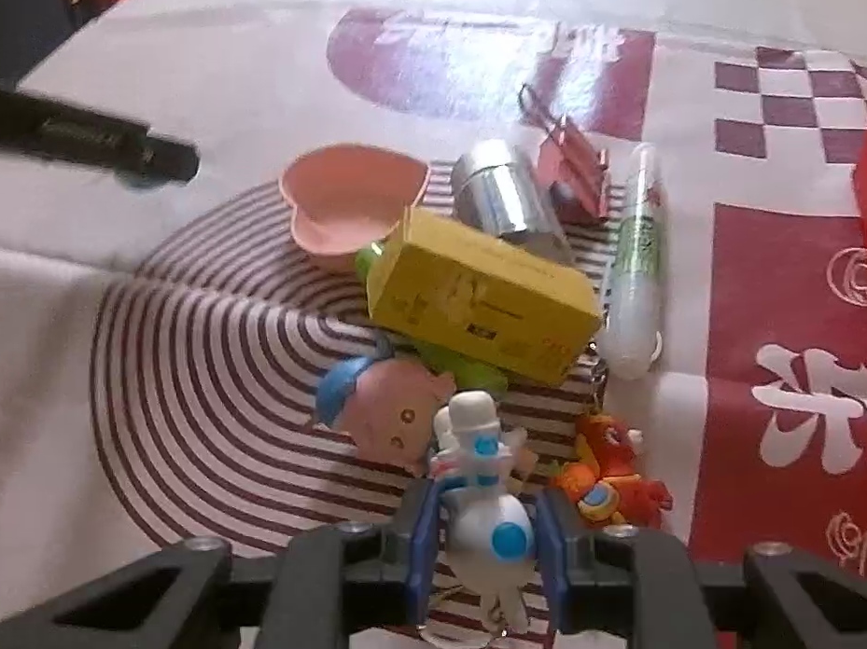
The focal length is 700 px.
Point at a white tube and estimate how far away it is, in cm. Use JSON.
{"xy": [636, 270], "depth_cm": 26.0}
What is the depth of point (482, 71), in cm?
38.8
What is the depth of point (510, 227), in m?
0.25
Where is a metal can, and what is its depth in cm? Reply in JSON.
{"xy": [506, 191], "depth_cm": 26.6}
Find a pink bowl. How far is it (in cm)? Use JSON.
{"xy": [352, 200], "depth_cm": 31.2}
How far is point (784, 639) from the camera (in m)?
0.07
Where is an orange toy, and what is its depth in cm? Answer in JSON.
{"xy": [604, 476], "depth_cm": 21.8}
